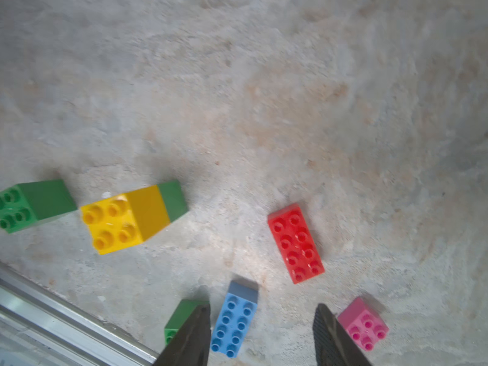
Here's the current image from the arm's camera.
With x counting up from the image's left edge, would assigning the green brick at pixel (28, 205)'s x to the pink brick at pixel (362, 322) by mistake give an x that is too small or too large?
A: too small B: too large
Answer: A: too small
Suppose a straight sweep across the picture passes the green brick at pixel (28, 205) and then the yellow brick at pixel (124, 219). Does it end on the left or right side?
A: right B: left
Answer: A: right
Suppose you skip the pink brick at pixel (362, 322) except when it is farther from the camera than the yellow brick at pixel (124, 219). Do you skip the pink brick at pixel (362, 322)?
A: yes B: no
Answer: B: no
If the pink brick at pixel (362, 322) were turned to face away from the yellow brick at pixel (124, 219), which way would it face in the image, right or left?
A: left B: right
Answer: B: right
